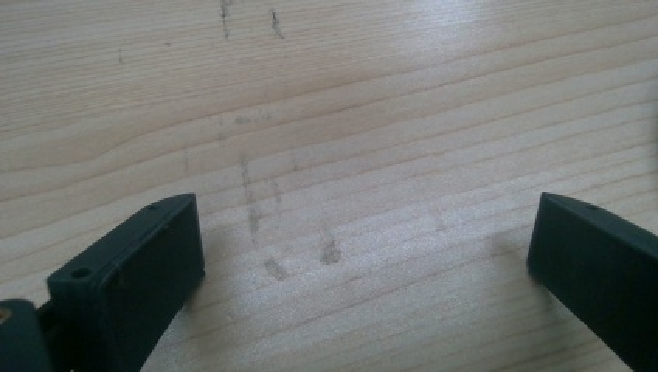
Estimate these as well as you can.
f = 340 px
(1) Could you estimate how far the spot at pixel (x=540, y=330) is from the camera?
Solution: In this image, the depth of the spot at pixel (x=540, y=330) is roughly 9.0 cm.
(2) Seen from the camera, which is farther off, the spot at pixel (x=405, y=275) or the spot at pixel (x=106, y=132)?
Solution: Seen from the camera, of the spot at pixel (x=405, y=275) and the spot at pixel (x=106, y=132) the further one is the spot at pixel (x=106, y=132).
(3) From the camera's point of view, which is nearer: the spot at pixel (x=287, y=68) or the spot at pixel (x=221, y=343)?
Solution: Of the spot at pixel (x=287, y=68) and the spot at pixel (x=221, y=343), the shallower in depth is the spot at pixel (x=221, y=343).
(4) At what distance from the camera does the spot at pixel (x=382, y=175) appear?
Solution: The spot at pixel (x=382, y=175) is at a depth of 11.0 cm.
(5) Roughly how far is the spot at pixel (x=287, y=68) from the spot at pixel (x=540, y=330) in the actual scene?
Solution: The 3D distance between the spot at pixel (x=287, y=68) and the spot at pixel (x=540, y=330) comes to 11.9 cm.
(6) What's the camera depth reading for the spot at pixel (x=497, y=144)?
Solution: The spot at pixel (x=497, y=144) appears at a camera distance of 11.6 cm.
